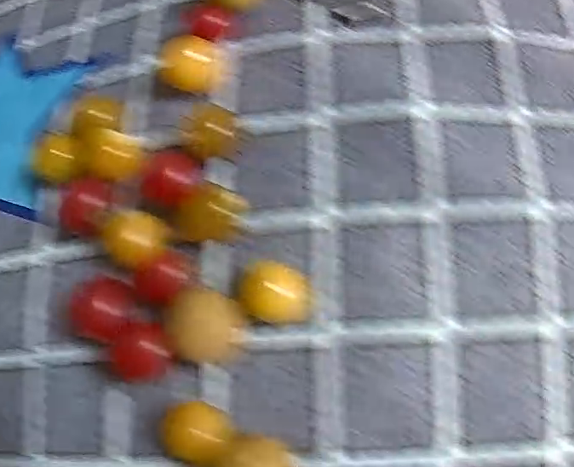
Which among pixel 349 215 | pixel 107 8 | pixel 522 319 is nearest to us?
pixel 522 319

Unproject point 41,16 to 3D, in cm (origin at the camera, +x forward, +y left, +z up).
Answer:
(25.6, 13.4, 13.1)

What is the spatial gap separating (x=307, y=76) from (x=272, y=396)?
0.411 ft

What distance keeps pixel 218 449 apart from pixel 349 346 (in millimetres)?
54

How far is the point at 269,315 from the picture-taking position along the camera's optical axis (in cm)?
17.3

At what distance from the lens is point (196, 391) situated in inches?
6.66

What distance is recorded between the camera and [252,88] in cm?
20.9

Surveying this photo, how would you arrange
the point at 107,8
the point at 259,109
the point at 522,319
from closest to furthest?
1. the point at 522,319
2. the point at 259,109
3. the point at 107,8

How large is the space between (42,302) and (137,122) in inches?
3.27

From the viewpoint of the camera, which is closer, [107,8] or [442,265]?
[442,265]

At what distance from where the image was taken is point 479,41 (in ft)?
0.668

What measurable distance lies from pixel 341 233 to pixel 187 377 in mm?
72

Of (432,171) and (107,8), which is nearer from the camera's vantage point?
(432,171)

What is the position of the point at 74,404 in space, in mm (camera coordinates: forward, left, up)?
(175, 79, -59)

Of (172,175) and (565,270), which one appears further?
(172,175)

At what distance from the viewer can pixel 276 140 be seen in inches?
7.80

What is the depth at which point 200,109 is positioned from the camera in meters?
0.206

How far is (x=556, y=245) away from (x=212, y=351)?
0.125m

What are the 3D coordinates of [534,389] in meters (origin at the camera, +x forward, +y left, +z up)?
(0.152, -0.081, -0.047)

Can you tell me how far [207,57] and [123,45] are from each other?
0.169 feet

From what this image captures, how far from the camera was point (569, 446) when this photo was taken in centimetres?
14.4

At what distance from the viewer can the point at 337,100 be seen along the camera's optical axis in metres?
0.201

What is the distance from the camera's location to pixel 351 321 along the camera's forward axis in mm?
169
